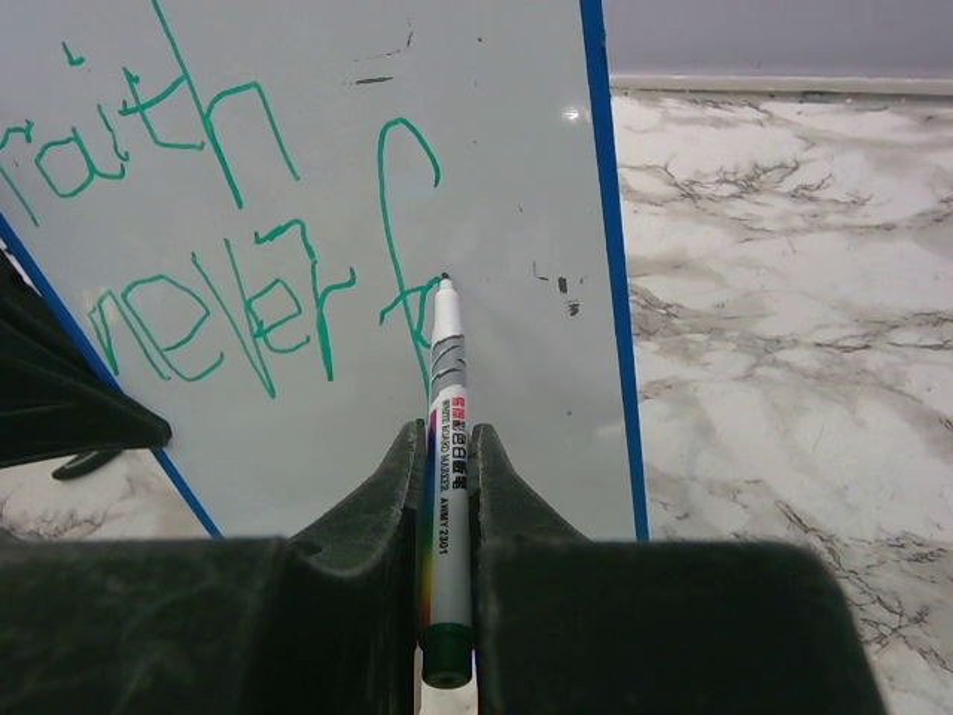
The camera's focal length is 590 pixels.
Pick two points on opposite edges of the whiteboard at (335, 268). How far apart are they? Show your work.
True span ≈ 21.1 cm
Endpoints: (26, 268), (624, 268)
Span in pixels = 624 - 26 = 598 px
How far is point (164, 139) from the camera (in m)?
0.18
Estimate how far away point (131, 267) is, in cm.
20.5
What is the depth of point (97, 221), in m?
0.20
